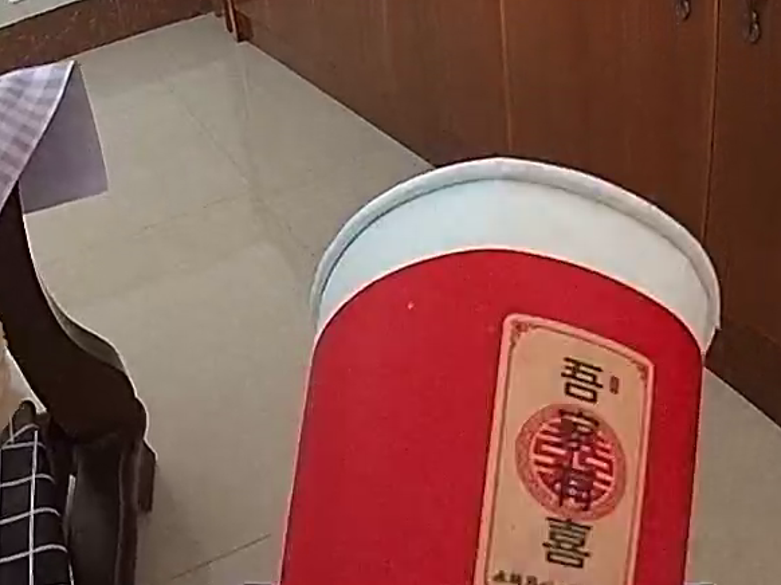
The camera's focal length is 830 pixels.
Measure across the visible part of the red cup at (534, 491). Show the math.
Real size ≈ 5.3 cm
Endpoints: (297, 462), (690, 510)
Size in the image = √((690 - 297)² + (510 - 462)²) = 396 px
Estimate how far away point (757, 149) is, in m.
0.709
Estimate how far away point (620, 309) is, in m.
0.109
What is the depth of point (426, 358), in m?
0.104
